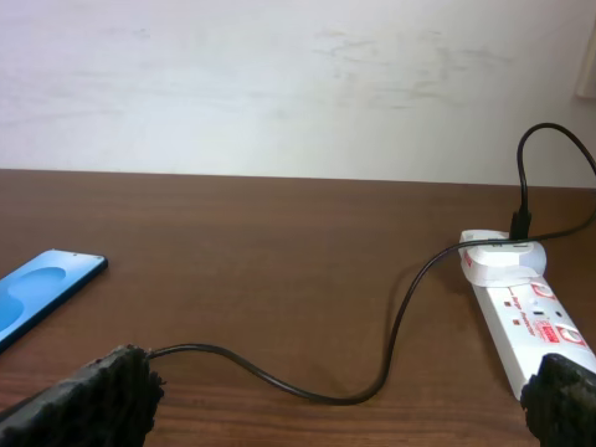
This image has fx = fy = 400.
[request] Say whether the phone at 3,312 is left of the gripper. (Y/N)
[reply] Y
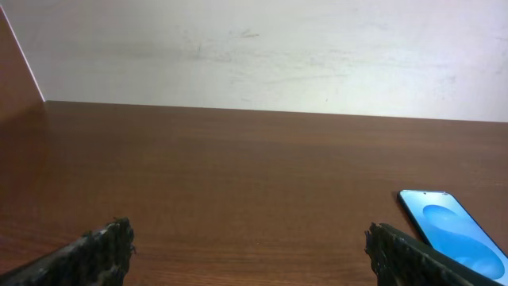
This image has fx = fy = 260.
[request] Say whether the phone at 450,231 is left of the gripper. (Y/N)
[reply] N
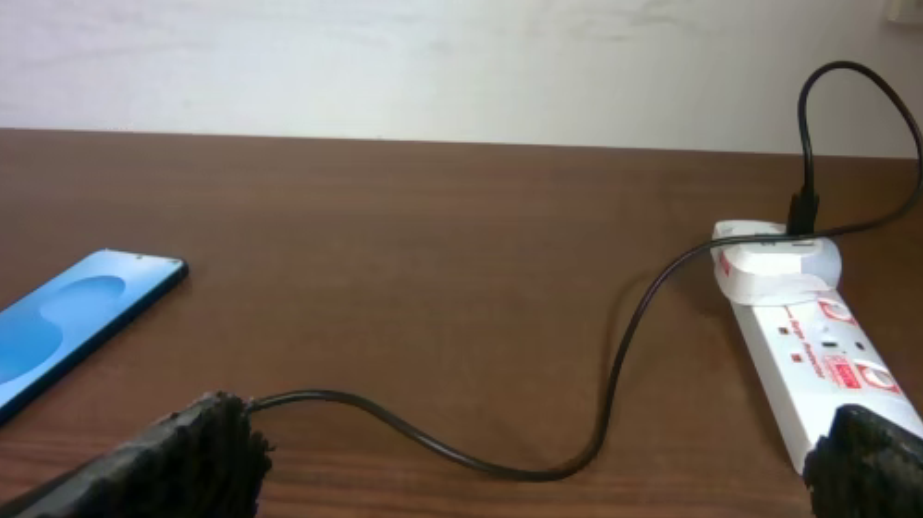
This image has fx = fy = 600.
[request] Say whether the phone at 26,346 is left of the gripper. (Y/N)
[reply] Y
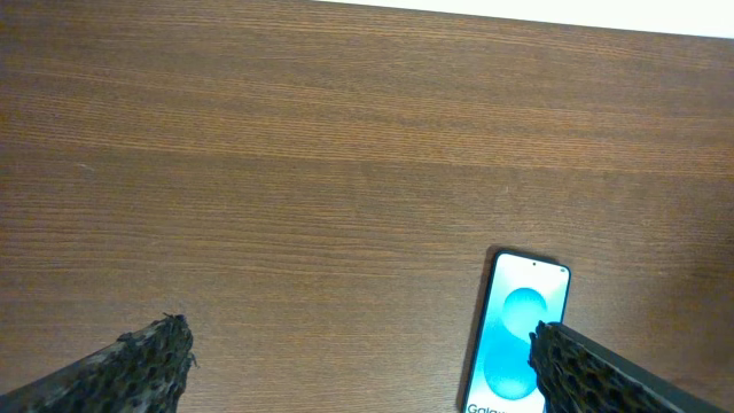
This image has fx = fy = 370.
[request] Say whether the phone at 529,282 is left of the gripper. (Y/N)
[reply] N
